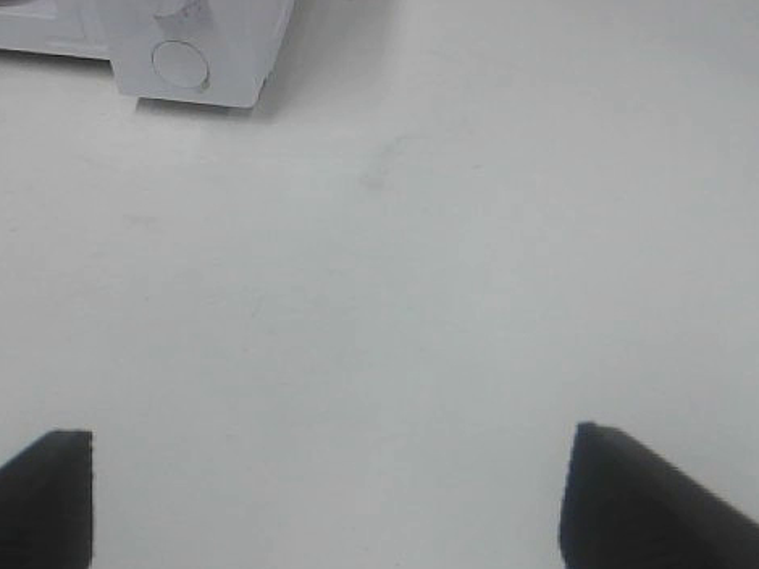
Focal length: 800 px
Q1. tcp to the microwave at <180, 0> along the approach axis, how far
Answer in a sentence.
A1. Depth-wise, along the approach, the microwave at <180, 0> lies in front of the fingers by 0.37 m.

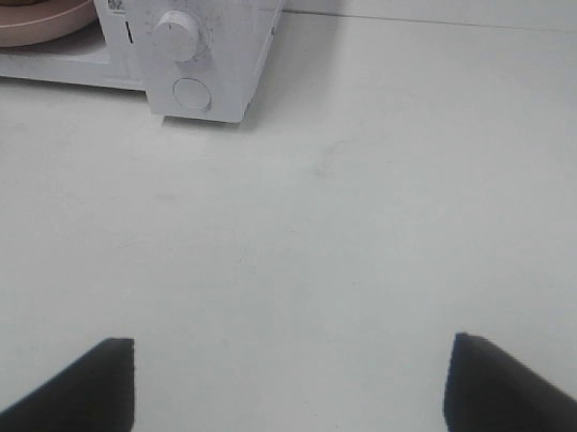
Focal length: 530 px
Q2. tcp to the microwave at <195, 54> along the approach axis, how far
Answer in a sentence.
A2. Depth-wise, along the approach, the microwave at <195, 54> lies in front of the fingers by 0.37 m.

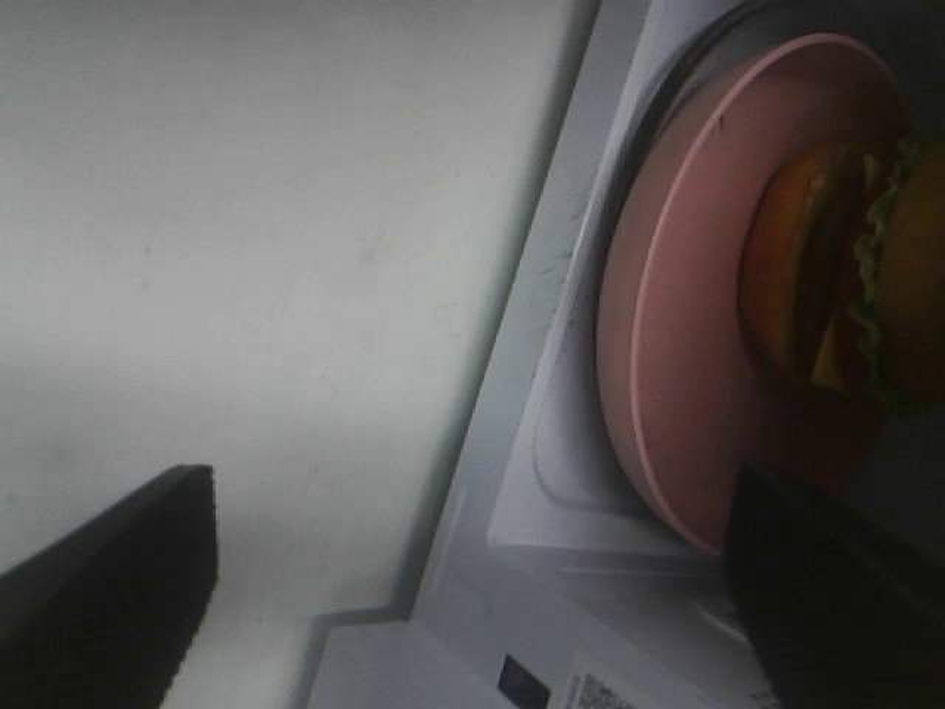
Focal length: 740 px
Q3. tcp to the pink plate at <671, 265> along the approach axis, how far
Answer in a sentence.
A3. Depth-wise, along the approach, the pink plate at <671, 265> lies in front of the fingers by 0.20 m.

